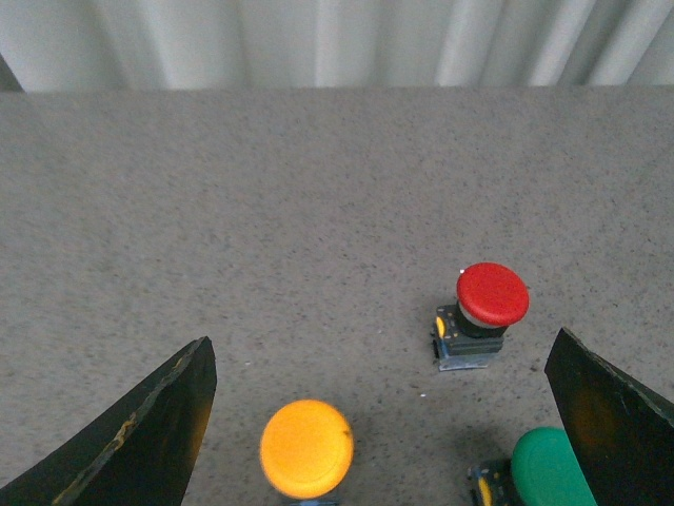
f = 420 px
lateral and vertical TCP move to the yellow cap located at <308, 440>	Left: 22 millimetres and down: 84 millimetres.
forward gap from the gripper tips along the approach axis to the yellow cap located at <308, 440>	33 millimetres.
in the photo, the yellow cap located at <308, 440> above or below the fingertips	Below.
